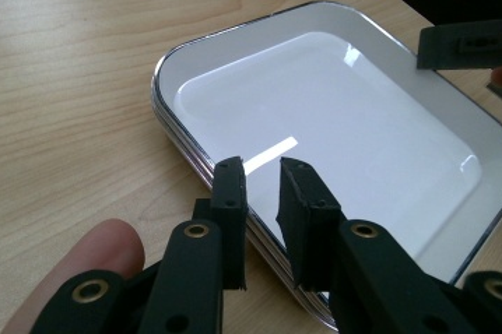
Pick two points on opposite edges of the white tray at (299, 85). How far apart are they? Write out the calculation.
Actual size ≈ 16.4 cm
Opposite edges: (192, 41), (466, 262)
Size in the image = √((466 - 192)² + (262 - 41)²) = 352 px
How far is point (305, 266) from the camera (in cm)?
7.6
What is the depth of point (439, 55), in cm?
17.3
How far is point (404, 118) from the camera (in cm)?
19.6
